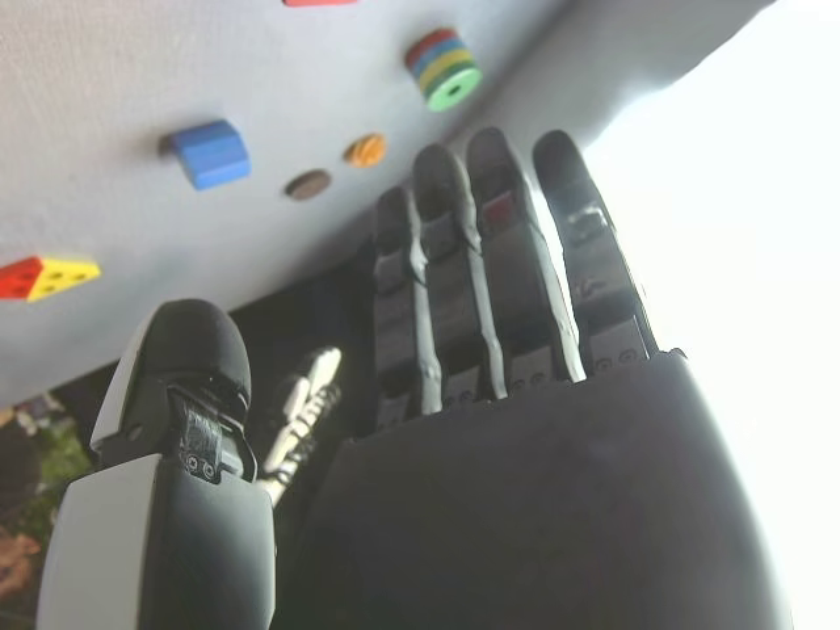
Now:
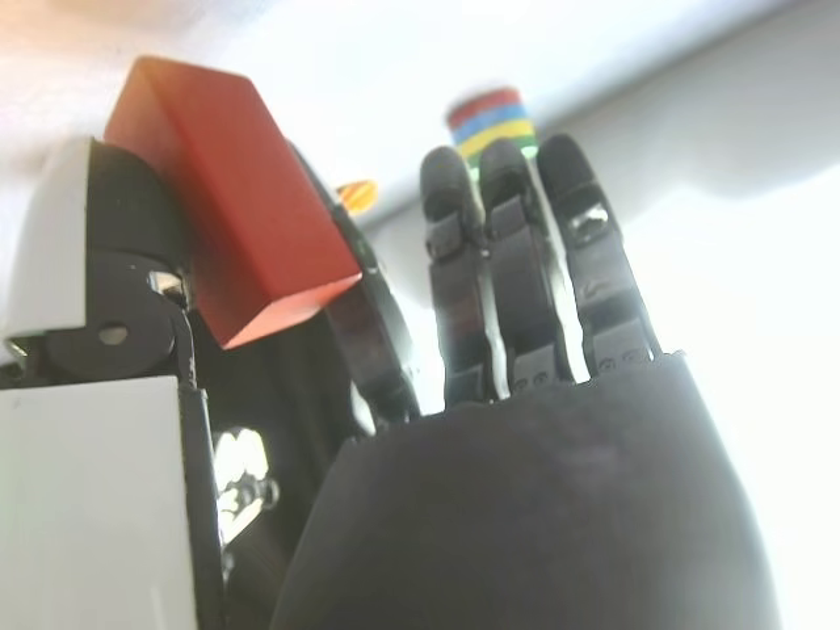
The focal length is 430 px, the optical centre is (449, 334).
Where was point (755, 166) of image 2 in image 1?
[659, 31]
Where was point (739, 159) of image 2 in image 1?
[646, 29]
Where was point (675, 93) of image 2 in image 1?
out of view
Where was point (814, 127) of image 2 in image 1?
out of view
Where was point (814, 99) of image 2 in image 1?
out of view
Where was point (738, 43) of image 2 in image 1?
out of view
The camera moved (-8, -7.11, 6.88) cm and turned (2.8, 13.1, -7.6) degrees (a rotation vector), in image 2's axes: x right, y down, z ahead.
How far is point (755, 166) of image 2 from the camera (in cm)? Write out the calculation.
Same point in image 1: (659, 31)
Lens distortion: small
Without the rotation = (659, 31) rotated by (-2.8, -13.1, 7.6) degrees = (575, 106)
Shift in x = 575 - 755 = -180 px
Pixels from centre = 575 - 449 = 126 px
Depth = (focal length * move right - pixels from centre * move ahead) / shift = (430 * (-8) - 126 * 6.88) / (-180) = (-3440 - 866.88) / (-180) = -4306.88 / (-180) = 23.9 cm
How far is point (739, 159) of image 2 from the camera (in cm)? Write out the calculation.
Same point in image 1: (646, 29)
Lens distortion: small
Without the rotation = (646, 29) rotated by (-2.8, -13.1, 7.6) degrees = (565, 101)
Shift in x = 565 - 739 = -174 px
Pixels from centre = 565 - 449 = 116 px
Depth = (focal length * move right - pixels from centre * move ahead) / shift = (430 * (-8) - 116 * 6.88) / (-174) = (-3440 - 798.08) / (-174) = -4238.08 / (-174) = 24.4 cm
